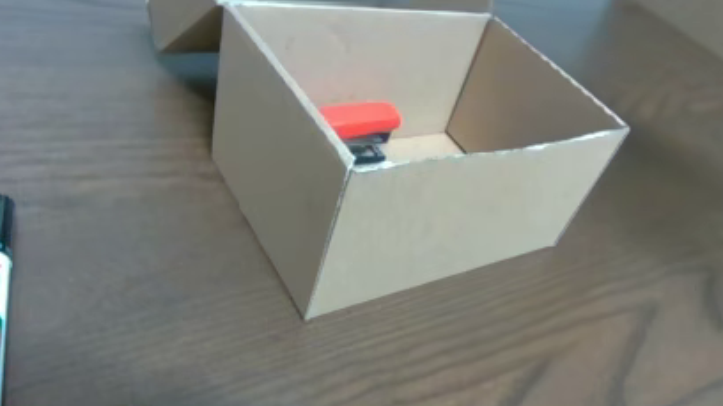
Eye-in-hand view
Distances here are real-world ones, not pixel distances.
Q1. how far away is pixel <54, 2> from pixel <77, 73>
A rough figure will do.
A1. roughly 97 millimetres

Q2. What's the camera's distance to pixel <96, 353>? A rough figure will do.
A2. roughly 251 millimetres

Q3. How far is pixel <587, 323> from me, looking through this camera? A rough figure will do.
A3. roughly 338 millimetres

